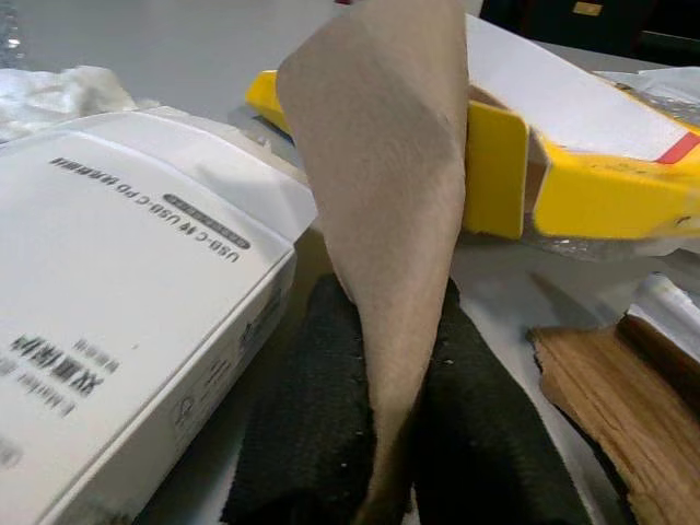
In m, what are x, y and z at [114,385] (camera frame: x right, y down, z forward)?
(-0.037, 0.020, 0.068)

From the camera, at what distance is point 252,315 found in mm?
91

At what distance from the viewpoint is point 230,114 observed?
0.693 ft

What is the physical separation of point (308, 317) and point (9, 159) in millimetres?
84

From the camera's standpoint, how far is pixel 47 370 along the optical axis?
0.067 meters

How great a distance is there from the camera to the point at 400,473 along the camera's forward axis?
61 mm

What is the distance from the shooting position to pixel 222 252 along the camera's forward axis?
0.318 ft

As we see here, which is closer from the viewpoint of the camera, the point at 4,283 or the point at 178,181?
the point at 4,283

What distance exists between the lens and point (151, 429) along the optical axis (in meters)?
0.068

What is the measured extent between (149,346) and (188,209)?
4.0 cm

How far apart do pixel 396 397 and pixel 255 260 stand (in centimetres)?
5.0

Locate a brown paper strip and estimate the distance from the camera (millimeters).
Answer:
(383, 197), 77 millimeters

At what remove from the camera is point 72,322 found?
0.074 metres

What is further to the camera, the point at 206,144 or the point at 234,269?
the point at 206,144

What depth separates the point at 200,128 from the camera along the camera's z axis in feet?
0.446

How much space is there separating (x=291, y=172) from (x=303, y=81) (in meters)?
0.038

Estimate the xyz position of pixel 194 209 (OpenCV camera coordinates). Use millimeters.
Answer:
(-37, -11, 105)

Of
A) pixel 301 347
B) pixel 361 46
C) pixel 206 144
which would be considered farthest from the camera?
pixel 206 144
